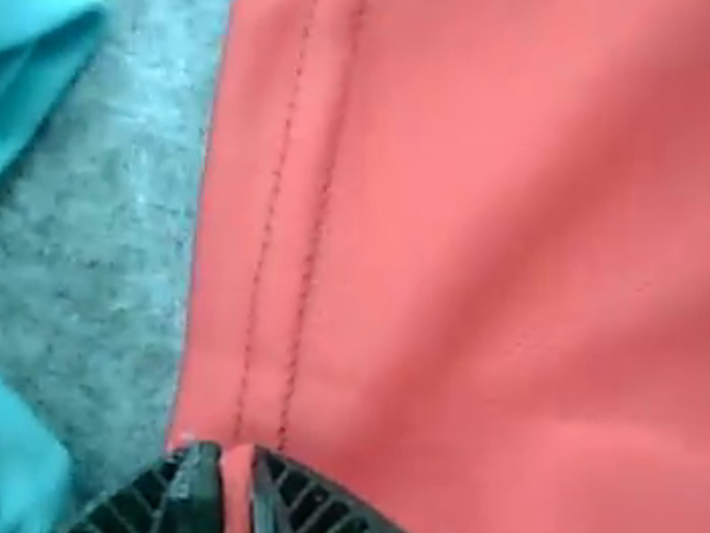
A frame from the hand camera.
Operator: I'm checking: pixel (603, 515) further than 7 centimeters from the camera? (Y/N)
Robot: Y
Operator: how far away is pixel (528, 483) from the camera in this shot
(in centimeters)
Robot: 13.1 centimeters
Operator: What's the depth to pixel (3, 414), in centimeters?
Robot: 10.5 centimeters
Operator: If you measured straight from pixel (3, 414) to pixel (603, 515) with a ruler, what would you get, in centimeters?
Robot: 8.1 centimeters
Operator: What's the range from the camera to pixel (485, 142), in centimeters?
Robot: 13.0 centimeters
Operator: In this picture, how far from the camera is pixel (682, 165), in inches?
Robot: 5.2 inches
